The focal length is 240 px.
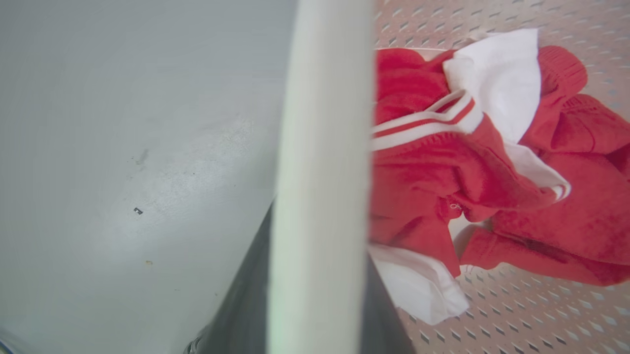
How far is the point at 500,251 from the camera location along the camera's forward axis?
0.606ft

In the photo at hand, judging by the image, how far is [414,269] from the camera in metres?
0.160

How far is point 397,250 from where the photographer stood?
0.168m

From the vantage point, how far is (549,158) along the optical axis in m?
0.167

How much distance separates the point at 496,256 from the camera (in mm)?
187
